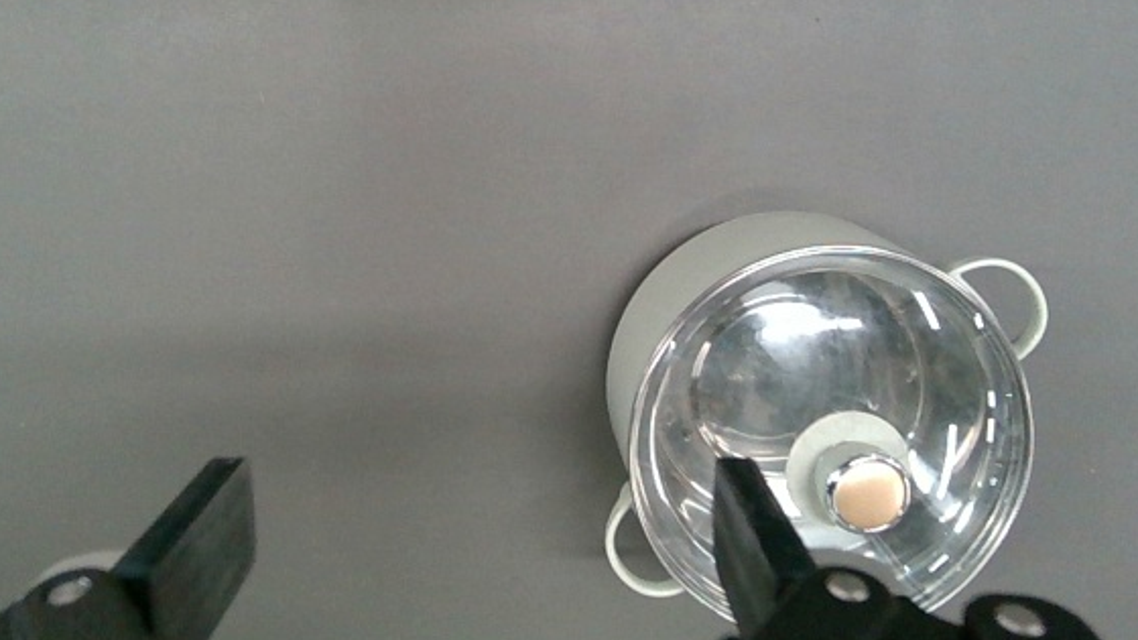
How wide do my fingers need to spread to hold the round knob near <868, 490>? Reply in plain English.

From the image, the width of the round knob near <868, 490> is estimated at 45 mm.

